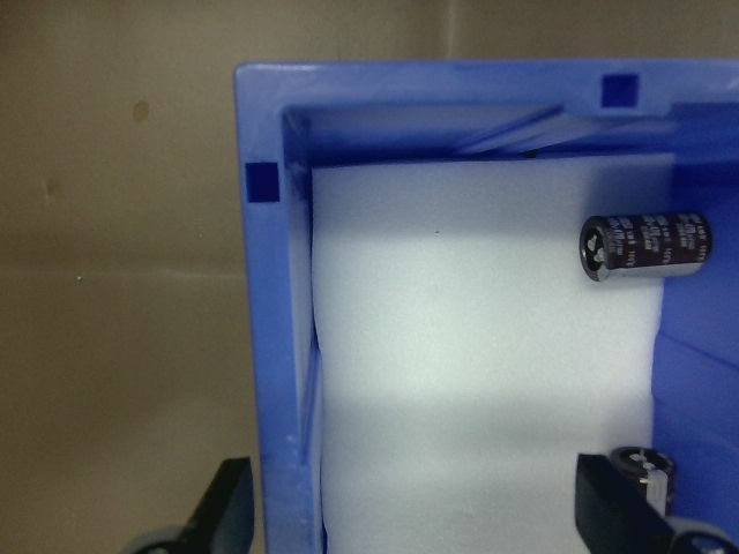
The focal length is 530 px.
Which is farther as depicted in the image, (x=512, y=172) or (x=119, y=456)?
(x=119, y=456)

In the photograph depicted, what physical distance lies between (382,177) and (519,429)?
15.1 cm

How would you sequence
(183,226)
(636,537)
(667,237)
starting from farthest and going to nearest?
(183,226) → (667,237) → (636,537)

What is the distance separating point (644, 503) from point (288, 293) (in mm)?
98

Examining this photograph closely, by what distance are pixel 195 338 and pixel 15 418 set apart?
10.3cm

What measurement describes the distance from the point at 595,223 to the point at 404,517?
17.8cm

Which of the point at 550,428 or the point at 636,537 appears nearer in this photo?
the point at 636,537

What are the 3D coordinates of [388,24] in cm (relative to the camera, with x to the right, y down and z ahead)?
(0.7, -12.3, 26.1)

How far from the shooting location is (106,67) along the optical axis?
0.838 ft

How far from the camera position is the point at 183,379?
28.1 centimetres

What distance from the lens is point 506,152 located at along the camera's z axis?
0.247m

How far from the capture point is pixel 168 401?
0.282 m

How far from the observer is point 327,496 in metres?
0.273

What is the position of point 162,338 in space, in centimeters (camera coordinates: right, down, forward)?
(-11.0, 3.2, 27.7)

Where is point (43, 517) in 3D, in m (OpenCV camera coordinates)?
(-0.180, 0.131, 0.289)

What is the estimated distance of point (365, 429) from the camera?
0.273 meters

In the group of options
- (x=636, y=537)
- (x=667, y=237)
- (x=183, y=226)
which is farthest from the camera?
(x=183, y=226)

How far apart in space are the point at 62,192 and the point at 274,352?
18.2 centimetres

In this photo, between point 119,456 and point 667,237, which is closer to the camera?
point 667,237

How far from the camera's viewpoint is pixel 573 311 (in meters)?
0.269

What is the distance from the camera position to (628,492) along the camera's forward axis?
122 millimetres

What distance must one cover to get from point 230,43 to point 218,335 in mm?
145

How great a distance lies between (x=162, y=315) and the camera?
10.82 inches
